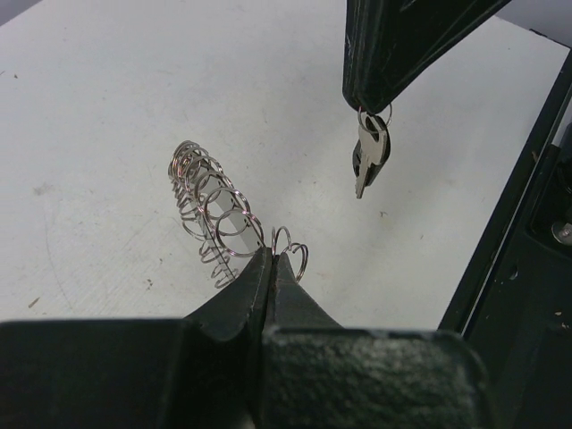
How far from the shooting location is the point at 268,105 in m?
0.459

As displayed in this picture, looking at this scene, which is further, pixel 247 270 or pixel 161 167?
pixel 161 167

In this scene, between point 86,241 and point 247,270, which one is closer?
point 247,270

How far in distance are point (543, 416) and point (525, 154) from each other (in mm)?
303

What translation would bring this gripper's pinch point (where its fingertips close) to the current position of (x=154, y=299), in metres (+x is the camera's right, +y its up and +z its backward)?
(-0.125, -0.064, -0.201)

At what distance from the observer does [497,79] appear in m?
0.496

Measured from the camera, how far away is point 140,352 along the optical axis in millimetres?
32

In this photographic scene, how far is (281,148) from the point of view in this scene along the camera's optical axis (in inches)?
16.95

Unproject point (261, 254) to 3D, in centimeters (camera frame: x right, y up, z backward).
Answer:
(-0.9, -1.4, -13.7)

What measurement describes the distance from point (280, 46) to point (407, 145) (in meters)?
0.232

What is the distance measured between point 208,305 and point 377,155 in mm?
104

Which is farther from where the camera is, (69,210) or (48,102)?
(48,102)

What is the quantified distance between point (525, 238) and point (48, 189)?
54.7cm

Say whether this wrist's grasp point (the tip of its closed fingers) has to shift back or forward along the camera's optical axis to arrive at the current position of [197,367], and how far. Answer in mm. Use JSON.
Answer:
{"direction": "back", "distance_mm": 107}

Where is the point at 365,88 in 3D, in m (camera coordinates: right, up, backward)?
(0.032, 0.051, -0.137)

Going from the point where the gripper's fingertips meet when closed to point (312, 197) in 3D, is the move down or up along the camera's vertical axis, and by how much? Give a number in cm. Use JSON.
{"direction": "up", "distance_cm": 4.2}

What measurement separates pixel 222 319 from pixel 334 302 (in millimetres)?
294

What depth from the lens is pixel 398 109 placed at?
0.465m

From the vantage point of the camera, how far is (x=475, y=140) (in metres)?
0.450

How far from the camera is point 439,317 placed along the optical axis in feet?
1.167

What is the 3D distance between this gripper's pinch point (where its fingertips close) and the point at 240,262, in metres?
0.226

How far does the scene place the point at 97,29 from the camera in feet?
1.657

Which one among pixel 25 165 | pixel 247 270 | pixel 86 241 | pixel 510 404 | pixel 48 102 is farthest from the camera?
pixel 48 102

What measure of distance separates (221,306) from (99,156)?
0.399m

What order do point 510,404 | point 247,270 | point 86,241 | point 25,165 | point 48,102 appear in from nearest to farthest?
1. point 247,270
2. point 510,404
3. point 86,241
4. point 25,165
5. point 48,102

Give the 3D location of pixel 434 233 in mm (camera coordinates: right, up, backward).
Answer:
(169, -17, -394)

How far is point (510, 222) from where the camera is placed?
408mm
